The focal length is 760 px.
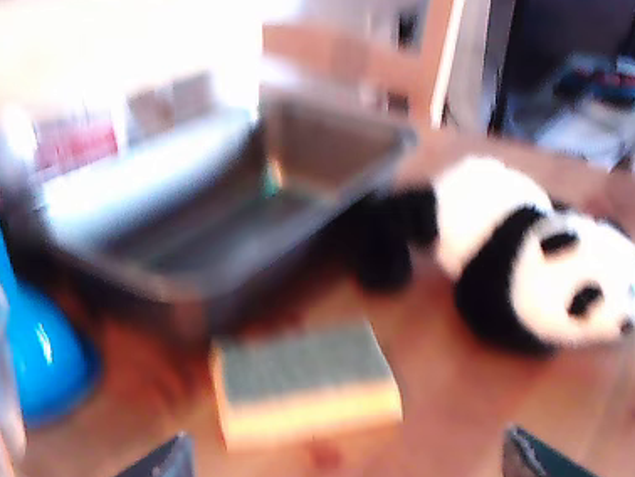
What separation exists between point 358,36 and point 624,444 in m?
0.623

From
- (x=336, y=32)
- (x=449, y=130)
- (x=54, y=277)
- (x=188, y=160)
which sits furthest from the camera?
(x=336, y=32)

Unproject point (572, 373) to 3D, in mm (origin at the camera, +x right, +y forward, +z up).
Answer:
(148, 437, -79)

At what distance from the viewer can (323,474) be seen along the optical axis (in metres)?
0.368

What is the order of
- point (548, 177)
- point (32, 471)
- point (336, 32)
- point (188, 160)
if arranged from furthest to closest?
1. point (336, 32)
2. point (548, 177)
3. point (188, 160)
4. point (32, 471)

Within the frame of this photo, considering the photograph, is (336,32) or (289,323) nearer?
(289,323)

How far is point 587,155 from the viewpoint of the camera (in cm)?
156.4

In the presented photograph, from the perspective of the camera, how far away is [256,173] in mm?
615

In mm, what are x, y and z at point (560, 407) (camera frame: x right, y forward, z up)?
(134, 411, -93)

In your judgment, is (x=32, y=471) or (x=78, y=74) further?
(x=78, y=74)

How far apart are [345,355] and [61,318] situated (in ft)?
0.501

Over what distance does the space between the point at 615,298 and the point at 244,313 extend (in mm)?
205

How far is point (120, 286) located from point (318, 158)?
241 mm

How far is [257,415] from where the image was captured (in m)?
0.371

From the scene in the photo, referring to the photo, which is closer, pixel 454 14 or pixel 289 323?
pixel 289 323

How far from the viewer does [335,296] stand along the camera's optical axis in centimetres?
50.8

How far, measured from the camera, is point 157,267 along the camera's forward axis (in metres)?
0.530

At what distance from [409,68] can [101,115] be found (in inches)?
19.11

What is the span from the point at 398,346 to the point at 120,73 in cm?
23.6

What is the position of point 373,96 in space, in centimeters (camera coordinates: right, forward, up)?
(6.6, 89.8, 16.5)

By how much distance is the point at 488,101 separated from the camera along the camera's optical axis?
1.343 meters

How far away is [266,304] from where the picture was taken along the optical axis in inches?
18.04

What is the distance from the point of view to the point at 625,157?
5.251ft
